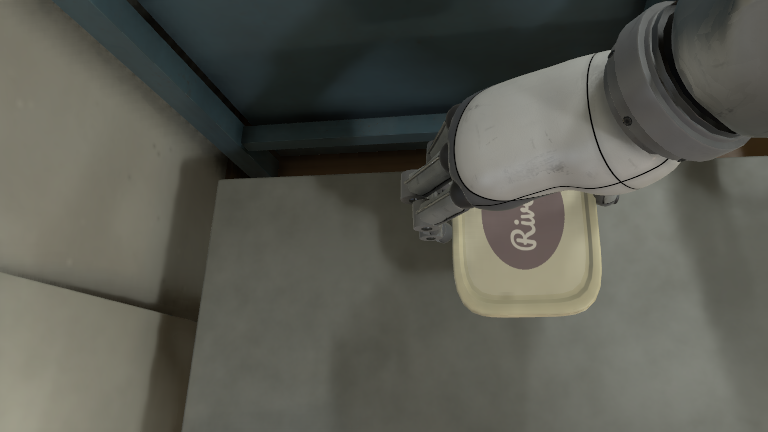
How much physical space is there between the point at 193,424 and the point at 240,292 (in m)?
0.116

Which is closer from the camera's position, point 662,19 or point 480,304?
point 662,19

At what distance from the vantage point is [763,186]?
1.483 ft

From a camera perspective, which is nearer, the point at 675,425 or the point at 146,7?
the point at 675,425

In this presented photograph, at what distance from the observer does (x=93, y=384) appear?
634 mm

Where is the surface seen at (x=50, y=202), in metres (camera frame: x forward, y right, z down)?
(0.616, -0.355, -0.014)

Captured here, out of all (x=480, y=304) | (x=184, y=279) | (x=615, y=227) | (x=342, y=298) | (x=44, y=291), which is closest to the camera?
(x=480, y=304)

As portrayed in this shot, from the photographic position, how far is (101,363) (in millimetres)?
646

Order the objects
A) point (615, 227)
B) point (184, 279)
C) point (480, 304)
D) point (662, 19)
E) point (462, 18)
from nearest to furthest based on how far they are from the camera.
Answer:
point (662, 19), point (480, 304), point (615, 227), point (462, 18), point (184, 279)

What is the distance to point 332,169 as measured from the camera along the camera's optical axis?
40.06 inches

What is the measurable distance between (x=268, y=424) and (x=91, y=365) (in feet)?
0.898

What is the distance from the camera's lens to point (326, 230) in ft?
1.709

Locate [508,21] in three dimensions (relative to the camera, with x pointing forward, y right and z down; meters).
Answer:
(0.660, 0.142, -0.221)

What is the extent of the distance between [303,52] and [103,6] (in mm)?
232

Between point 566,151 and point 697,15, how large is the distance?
0.252ft

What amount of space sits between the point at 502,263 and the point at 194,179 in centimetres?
64.1

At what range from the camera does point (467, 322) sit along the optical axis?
18.41 inches

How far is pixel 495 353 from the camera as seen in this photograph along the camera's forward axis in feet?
1.494

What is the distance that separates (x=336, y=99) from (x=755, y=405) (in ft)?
2.056

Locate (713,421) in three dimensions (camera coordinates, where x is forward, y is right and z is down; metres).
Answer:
(0.409, 0.232, 0.145)

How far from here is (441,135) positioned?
342 mm

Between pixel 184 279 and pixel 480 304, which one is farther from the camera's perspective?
pixel 184 279

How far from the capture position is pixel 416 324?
47.6cm
